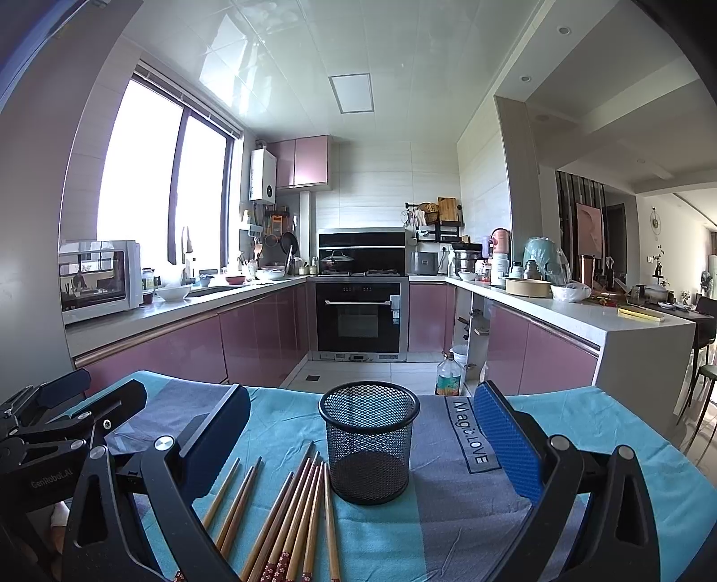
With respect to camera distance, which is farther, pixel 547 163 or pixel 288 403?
pixel 547 163

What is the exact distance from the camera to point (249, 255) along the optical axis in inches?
90.34

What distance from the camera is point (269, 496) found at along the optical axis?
202mm

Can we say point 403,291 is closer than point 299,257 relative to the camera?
Yes

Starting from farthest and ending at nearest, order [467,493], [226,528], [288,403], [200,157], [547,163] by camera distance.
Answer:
[547,163] → [200,157] → [288,403] → [467,493] → [226,528]

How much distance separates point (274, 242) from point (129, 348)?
225.9cm

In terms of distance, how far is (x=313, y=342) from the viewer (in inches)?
97.86

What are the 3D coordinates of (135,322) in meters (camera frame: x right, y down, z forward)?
(-0.634, 0.035, 0.581)

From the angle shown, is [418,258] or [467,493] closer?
[467,493]

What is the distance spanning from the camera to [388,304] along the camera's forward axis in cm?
234.9

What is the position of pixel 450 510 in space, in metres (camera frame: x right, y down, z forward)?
(0.079, 0.177, 0.186)

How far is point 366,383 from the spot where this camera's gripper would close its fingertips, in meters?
0.13

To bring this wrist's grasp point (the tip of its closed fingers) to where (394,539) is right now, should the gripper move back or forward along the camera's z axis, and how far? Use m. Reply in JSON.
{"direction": "forward", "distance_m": 0.031}

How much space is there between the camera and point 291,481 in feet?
0.73

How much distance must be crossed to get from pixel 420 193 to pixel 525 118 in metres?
1.42

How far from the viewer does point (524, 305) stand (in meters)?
0.85

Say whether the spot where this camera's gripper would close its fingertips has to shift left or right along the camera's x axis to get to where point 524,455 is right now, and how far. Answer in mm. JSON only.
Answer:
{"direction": "right", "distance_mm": 50}

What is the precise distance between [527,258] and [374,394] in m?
1.59

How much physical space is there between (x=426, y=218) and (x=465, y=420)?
2590 mm

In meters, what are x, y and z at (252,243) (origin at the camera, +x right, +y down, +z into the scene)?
(-0.987, -0.603, 2.328)

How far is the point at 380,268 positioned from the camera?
2.64 meters

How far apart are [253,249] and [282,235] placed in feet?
1.51

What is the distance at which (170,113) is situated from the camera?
1.15 metres

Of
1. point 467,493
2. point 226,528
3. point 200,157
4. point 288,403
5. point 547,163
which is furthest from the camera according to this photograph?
point 547,163

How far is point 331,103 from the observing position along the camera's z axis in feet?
5.80

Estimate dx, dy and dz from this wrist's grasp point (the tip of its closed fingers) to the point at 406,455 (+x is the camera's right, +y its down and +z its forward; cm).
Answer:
(3.9, 9.2, 8.6)

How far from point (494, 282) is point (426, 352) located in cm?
100.2
